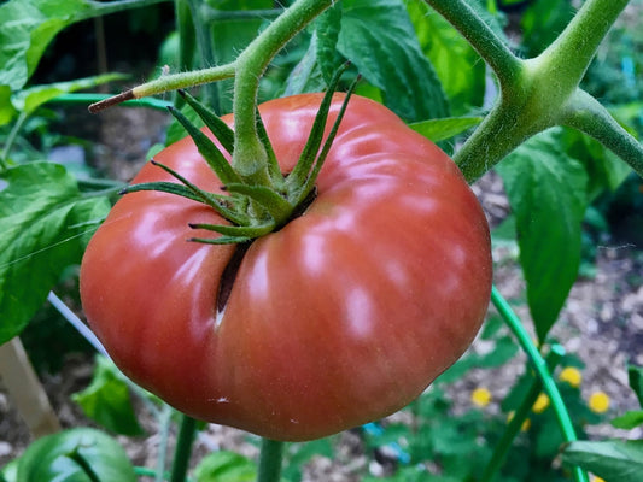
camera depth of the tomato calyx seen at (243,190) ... 0.256 m.
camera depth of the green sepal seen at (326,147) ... 0.269 m.
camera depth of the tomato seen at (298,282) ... 0.259 m.
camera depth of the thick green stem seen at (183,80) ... 0.259 m.
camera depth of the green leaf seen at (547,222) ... 0.376 m.
